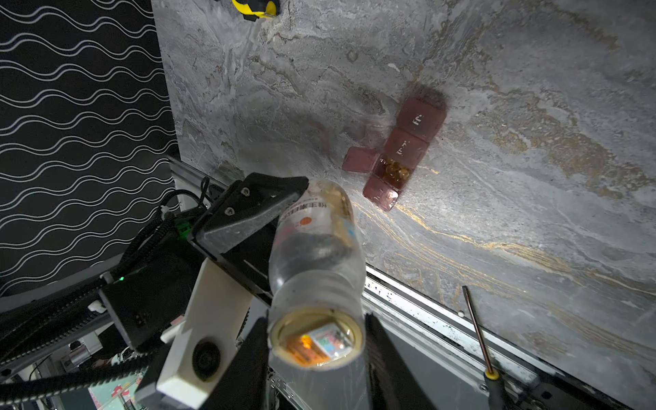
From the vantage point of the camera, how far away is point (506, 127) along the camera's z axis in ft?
0.660

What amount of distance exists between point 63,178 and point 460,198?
720mm

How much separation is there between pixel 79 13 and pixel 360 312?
2.244 feet

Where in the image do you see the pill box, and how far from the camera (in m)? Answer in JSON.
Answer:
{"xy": [413, 129], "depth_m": 0.225}

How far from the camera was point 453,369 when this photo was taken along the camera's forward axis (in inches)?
12.06

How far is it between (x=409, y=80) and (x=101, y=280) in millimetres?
380

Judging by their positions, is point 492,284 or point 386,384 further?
point 492,284

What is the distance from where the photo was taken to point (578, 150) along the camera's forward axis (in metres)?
0.180

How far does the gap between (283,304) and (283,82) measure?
0.311 meters

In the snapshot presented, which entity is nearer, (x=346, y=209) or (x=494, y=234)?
(x=346, y=209)

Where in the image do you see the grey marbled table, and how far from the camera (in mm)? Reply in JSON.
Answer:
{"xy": [532, 178], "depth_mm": 202}

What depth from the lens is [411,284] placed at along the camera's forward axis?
0.309 m

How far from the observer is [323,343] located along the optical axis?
8.7 centimetres

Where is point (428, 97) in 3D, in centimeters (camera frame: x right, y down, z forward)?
(11.1, -9.5, 22.9)

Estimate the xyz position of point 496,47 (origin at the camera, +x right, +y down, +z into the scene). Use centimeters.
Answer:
(14.8, -11.7, 18.9)

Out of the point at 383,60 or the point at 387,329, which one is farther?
the point at 387,329

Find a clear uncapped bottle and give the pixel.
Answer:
(316, 248)

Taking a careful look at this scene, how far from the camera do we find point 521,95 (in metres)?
0.190

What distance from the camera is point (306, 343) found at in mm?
87

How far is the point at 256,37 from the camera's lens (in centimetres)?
33.1
